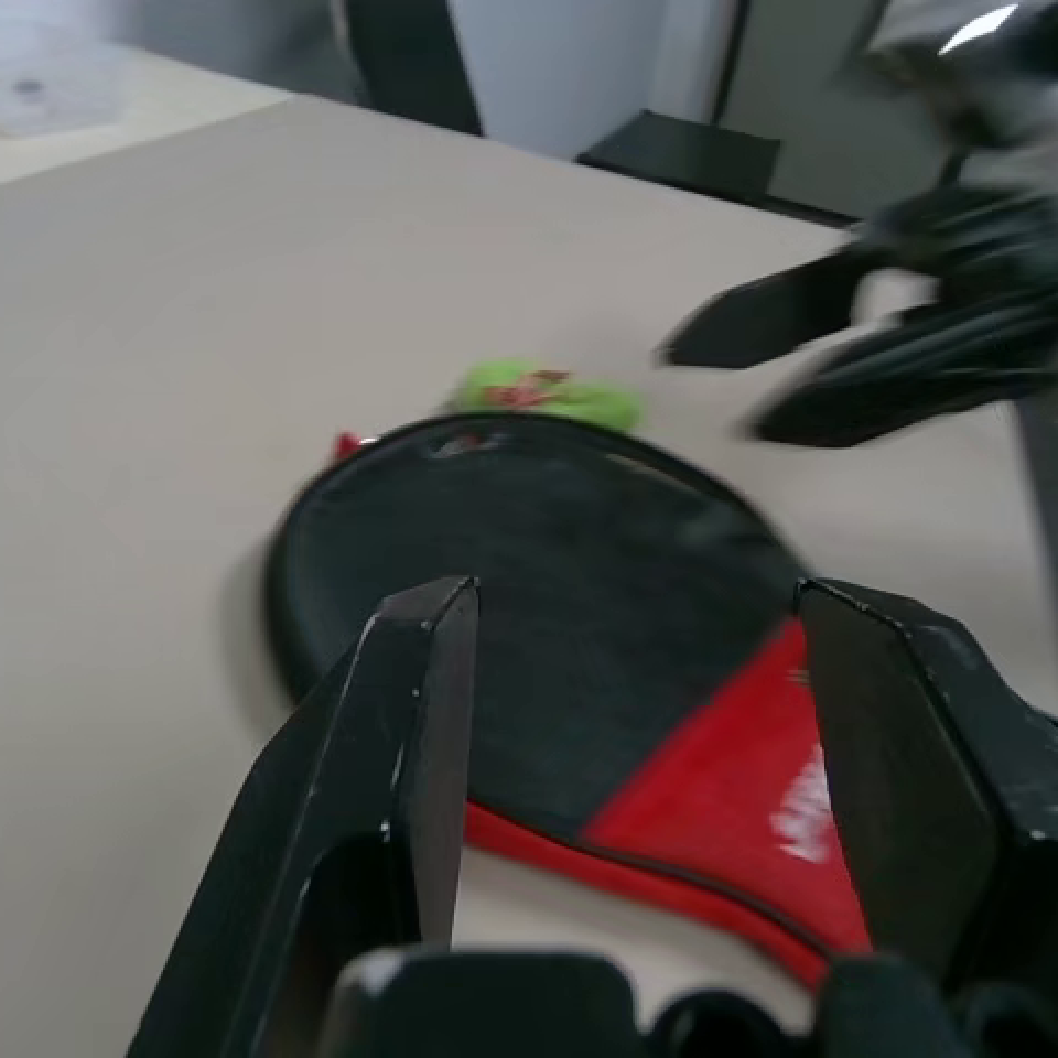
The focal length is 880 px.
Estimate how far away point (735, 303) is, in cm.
27.7
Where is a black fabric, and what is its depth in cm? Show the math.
Location: (635, 583)
Opposite edges: (311, 483), (705, 701)
Span in pixels = sqrt((705 - 311)^2 + (701 - 483)^2) = 450 px
Physical span ≈ 15.0 cm
Distance = focal length * physical span / span in pixels = 880 * 15.0 / 450 = 29.3 cm
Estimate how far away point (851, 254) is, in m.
0.27
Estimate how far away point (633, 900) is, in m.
0.21
